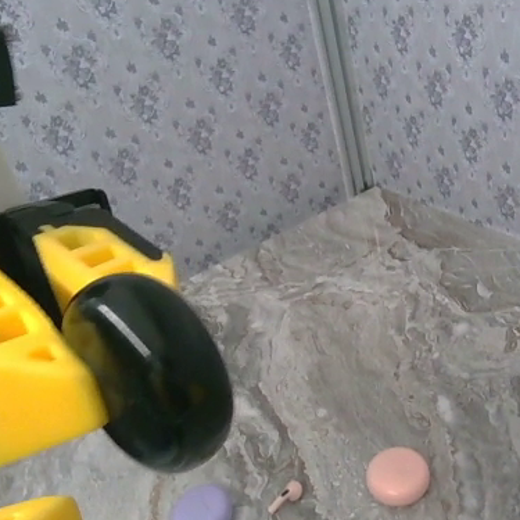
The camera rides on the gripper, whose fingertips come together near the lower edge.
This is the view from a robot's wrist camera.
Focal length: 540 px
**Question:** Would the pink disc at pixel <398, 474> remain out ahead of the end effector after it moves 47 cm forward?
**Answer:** no

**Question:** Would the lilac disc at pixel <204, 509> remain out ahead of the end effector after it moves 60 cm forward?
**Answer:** no

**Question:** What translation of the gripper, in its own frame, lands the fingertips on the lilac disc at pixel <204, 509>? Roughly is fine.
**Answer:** 10 cm to the left, 25 cm down and 25 cm forward

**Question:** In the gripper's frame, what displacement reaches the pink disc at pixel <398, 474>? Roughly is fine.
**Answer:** 5 cm to the right, 22 cm down and 25 cm forward

